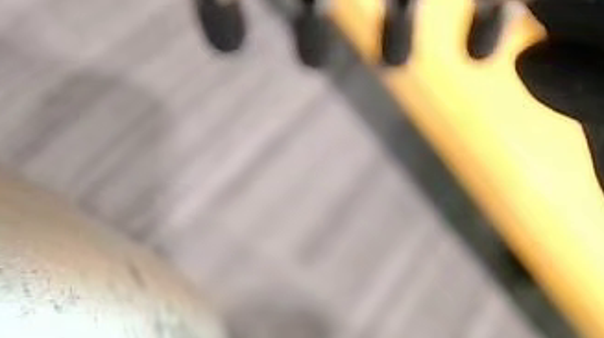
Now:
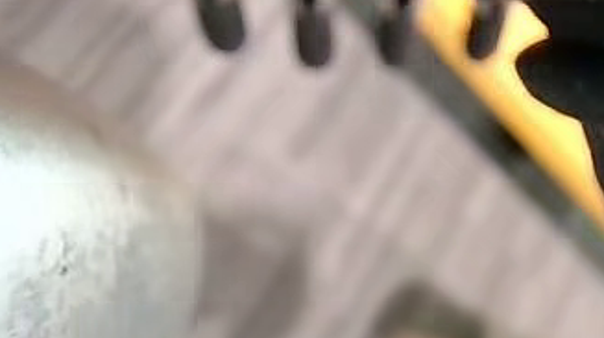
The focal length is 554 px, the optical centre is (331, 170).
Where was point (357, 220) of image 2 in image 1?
[357, 335]
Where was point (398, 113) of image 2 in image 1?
[407, 226]
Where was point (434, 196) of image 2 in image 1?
[437, 317]
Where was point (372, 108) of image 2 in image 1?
[382, 221]
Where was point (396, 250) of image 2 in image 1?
out of view
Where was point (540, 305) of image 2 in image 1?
out of view
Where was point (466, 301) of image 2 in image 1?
out of view
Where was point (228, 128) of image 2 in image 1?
[239, 227]
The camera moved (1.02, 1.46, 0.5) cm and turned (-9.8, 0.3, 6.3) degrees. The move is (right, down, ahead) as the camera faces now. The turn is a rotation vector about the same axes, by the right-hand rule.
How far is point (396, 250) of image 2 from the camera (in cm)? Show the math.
In image 1: out of view, so can't triangulate
Depth by eye: about 67.4 cm
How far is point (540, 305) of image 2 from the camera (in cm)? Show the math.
In image 1: out of view, so can't triangulate
Depth by eye: about 79.1 cm
